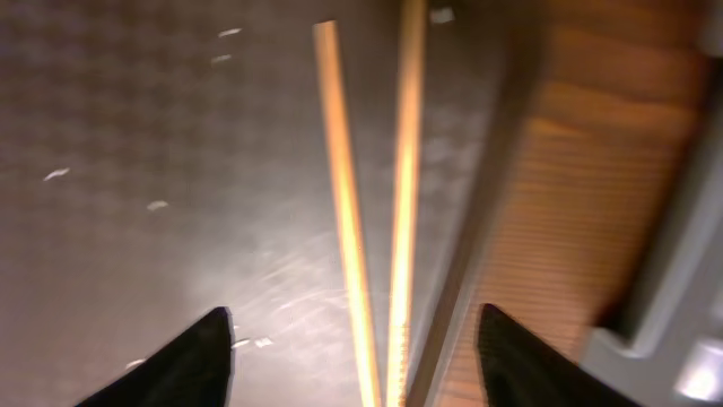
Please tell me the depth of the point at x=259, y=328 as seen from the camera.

About 219 millimeters.

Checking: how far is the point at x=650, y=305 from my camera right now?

About 187 millimeters.

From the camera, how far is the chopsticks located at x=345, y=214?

About 197 millimeters.

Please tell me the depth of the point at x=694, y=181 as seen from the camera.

About 182 millimeters.

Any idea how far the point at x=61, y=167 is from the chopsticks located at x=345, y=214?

About 154 millimeters.

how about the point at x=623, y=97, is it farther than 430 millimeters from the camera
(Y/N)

N.

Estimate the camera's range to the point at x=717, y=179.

About 163 millimeters.

